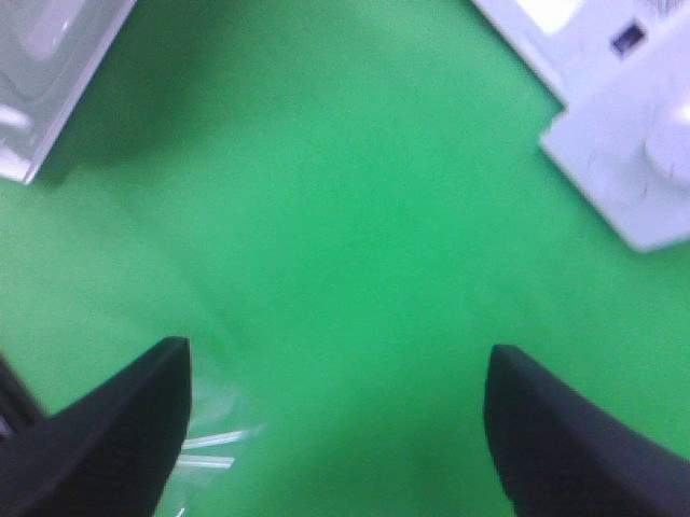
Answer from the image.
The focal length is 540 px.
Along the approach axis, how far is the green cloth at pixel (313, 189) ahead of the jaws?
around 0.204 m
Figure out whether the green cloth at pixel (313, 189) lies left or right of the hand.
left
